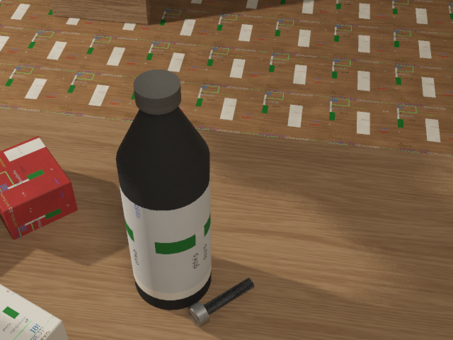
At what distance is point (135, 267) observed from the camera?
1.755 ft

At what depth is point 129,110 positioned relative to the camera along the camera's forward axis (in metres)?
1.705

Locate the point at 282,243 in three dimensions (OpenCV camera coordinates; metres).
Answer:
(0.051, 0.067, 0.604)

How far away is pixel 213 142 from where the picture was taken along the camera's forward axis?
27.38 inches

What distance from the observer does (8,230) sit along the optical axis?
23.83 inches

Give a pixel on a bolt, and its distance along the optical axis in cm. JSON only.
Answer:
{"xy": [216, 303], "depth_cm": 54.4}

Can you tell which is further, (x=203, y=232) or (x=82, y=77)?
(x=82, y=77)

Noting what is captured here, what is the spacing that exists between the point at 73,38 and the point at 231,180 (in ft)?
4.583

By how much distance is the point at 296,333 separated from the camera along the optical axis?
0.540 metres

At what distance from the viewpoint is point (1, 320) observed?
454mm

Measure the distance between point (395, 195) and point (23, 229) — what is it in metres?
0.352

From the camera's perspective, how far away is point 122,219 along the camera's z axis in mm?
622

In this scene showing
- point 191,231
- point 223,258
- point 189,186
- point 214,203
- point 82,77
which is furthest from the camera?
point 82,77

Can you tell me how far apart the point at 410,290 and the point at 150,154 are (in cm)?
27.0

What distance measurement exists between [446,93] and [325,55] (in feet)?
1.136

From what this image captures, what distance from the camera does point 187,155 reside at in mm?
447

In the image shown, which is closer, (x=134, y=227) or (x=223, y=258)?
(x=134, y=227)

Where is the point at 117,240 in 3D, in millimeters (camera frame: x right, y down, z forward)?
(-99, 64, 605)
